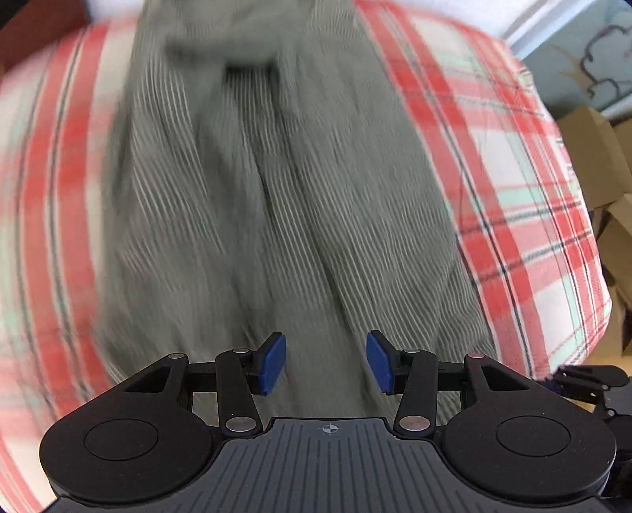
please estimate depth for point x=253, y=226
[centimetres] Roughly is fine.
19cm.
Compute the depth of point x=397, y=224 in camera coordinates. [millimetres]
229mm.
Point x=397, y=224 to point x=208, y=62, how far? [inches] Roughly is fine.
9in.
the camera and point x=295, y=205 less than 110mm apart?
No.
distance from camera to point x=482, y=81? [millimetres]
321mm.
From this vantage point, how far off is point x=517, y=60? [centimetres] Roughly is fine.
39cm.
